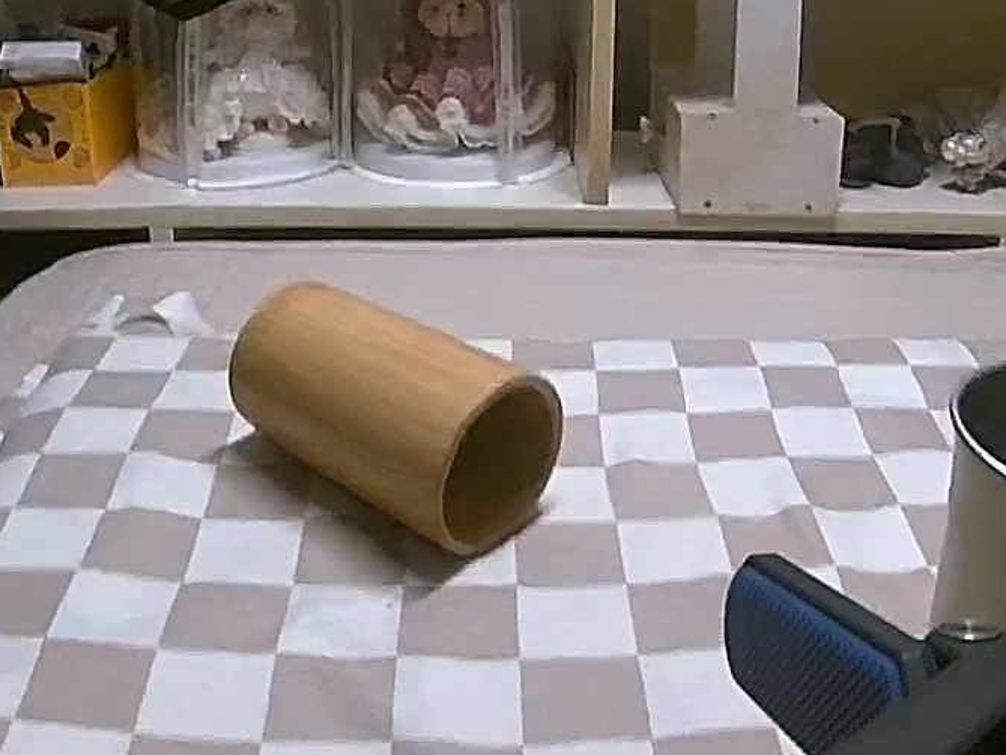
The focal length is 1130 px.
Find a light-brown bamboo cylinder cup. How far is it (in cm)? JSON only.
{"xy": [397, 433], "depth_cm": 39.6}
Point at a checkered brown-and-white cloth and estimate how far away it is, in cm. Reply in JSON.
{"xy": [209, 648], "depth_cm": 36.6}
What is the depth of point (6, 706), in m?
0.338
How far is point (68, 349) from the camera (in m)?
0.575
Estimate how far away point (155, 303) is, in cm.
65.5
